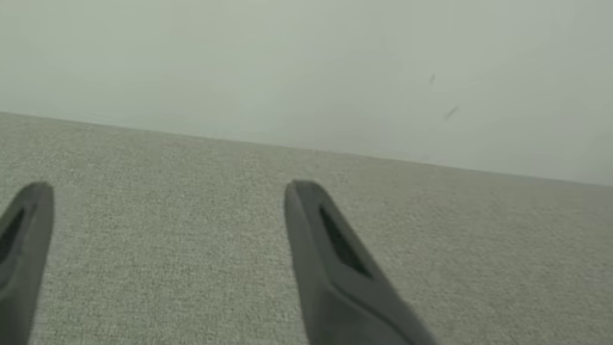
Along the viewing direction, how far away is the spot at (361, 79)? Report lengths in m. 0.630 meters or so.
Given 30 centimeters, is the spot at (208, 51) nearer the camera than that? No
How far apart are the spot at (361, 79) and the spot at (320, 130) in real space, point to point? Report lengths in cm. My estimate is 6.8 centimeters.
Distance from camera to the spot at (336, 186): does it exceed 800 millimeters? No
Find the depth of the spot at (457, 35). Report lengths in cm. Maybe 63.1 centimeters.
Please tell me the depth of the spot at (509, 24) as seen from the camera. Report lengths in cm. Its depth is about 63.7 centimeters.
